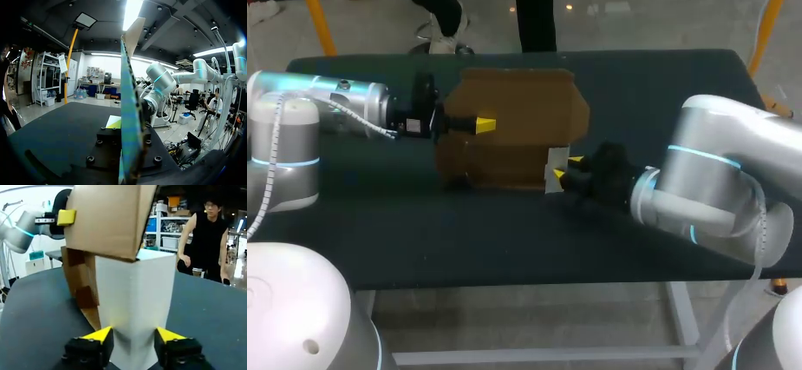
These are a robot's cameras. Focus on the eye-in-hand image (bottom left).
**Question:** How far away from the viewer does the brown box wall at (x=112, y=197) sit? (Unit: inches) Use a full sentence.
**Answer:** Measured from the camera, the brown box wall at (x=112, y=197) is 3.1 inches away.

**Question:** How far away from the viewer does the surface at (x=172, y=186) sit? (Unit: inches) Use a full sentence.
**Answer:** Measured from the camera, the surface at (x=172, y=186) is 104.1 inches away.

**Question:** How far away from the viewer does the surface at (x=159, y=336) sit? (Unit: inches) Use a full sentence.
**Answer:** Measured from the camera, the surface at (x=159, y=336) is 3.8 inches away.

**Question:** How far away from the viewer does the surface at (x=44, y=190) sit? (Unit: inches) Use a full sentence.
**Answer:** Measured from the camera, the surface at (x=44, y=190) is 82.1 inches away.

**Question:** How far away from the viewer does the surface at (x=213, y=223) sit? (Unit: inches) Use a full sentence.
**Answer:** Measured from the camera, the surface at (x=213, y=223) is 38.9 inches away.

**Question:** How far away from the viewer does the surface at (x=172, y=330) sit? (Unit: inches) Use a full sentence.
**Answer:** Measured from the camera, the surface at (x=172, y=330) is 7.8 inches away.

